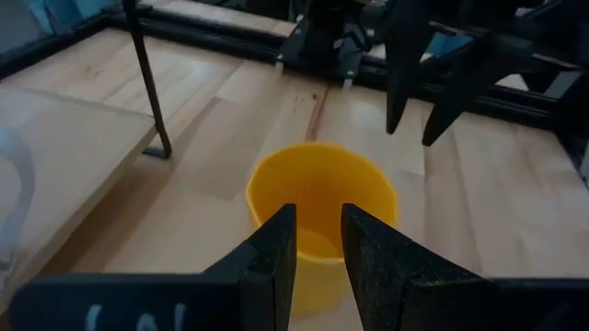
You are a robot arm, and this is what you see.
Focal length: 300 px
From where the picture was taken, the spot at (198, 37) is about 49.1 cm away.
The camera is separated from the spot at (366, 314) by 8.2 cm.
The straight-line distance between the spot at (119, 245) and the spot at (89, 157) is 7.4 cm.
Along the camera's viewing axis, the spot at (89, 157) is 23.5 cm out.
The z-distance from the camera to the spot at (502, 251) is 27.3 cm.
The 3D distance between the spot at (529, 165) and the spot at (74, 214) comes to 47.6 cm.
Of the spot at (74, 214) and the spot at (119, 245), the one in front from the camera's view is the spot at (74, 214).
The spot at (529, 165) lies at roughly 37.0 cm from the camera.
